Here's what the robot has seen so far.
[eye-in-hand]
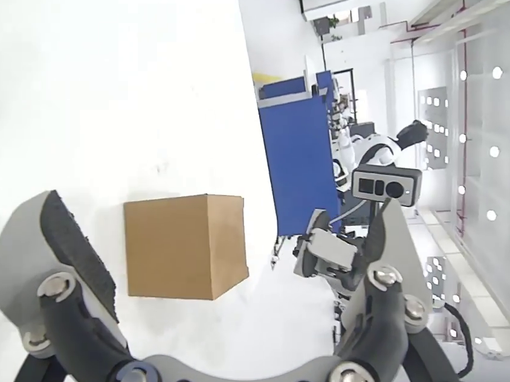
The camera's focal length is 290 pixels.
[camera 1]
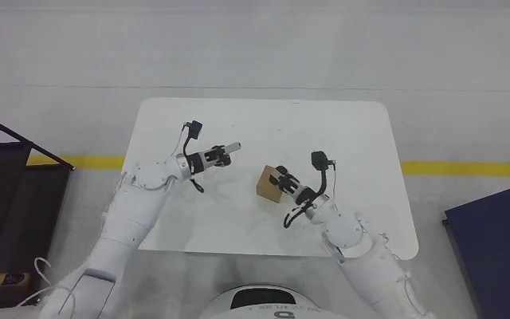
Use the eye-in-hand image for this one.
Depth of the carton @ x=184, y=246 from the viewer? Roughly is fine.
0.23 m
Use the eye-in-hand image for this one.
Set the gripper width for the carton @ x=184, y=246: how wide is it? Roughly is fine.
0.10 m
